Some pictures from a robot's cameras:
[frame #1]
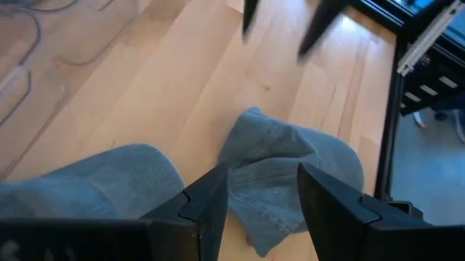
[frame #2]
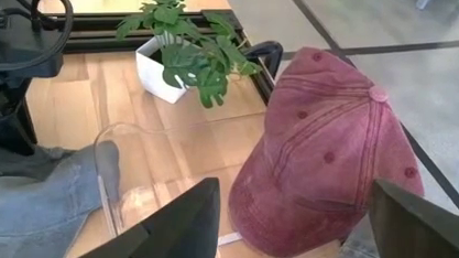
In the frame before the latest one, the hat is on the left.
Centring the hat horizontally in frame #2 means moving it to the left.
